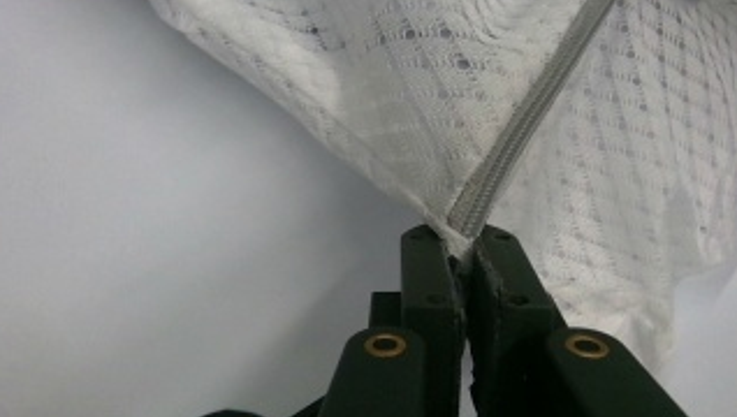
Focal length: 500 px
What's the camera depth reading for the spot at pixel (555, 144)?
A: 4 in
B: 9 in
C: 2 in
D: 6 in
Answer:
D
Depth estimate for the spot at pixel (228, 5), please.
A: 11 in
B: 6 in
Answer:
B
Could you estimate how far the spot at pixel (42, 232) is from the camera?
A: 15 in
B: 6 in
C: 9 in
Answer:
B
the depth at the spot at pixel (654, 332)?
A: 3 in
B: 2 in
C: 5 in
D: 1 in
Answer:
C
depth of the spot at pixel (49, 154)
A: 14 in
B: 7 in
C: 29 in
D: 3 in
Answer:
B
